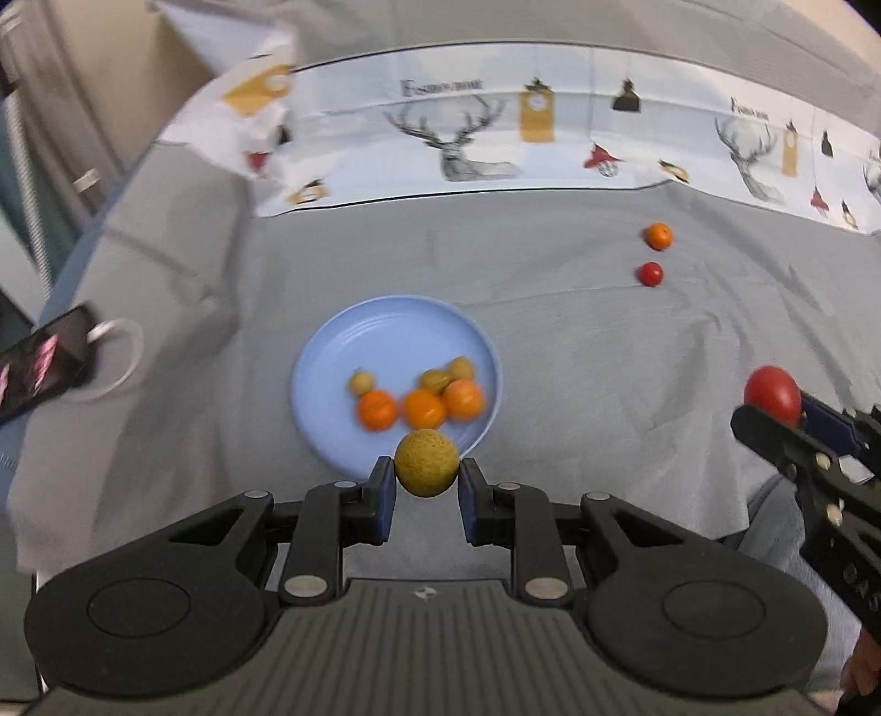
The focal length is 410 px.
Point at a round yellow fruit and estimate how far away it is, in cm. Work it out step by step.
Location: (427, 456)
Edge pixels: (426, 429), (426, 497)
Span in the image = 497 − 429 = 68 px
Actual span ≈ 2.5 cm
Distance = focal length × actual span / span in the image = 410 × 2.5 / 68 = 15.1 cm
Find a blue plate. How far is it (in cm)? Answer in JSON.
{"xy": [392, 336], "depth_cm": 42.2}
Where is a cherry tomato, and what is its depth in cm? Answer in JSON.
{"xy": [772, 389], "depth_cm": 13.5}
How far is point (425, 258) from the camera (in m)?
0.493
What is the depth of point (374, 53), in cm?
48.3
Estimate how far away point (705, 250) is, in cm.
48.0
